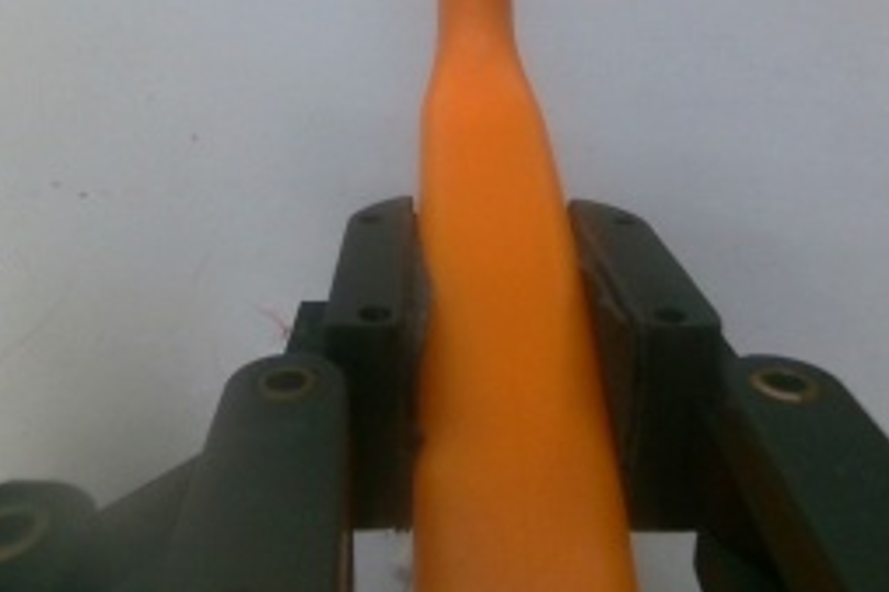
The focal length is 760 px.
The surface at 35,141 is 0.0 centimetres above the table.
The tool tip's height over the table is 6.9 centimetres.
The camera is 15.8 centimetres above the table.
